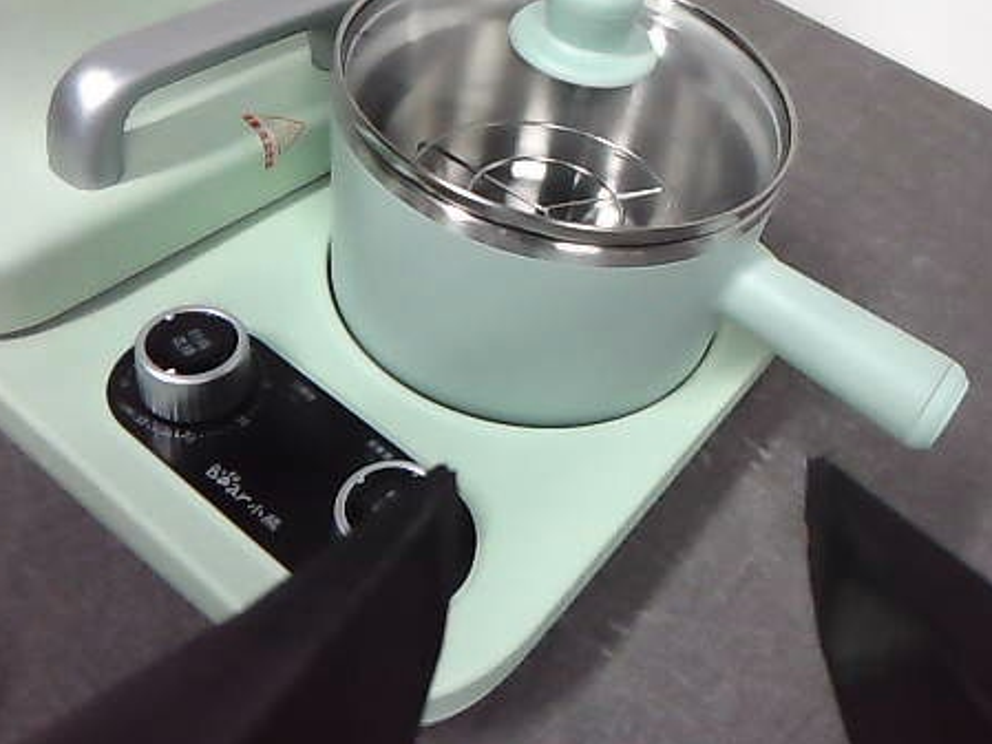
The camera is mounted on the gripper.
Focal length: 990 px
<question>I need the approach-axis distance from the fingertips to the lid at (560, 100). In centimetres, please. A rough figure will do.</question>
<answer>24 cm</answer>
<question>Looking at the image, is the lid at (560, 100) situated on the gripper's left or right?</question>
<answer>left</answer>
